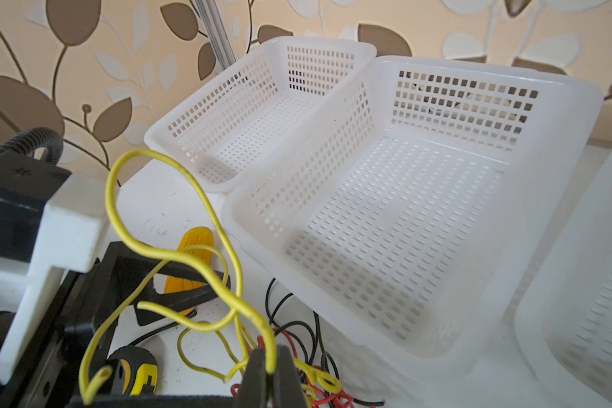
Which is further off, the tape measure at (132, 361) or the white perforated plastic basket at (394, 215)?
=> the white perforated plastic basket
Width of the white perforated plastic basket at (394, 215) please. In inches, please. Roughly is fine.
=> 10 inches
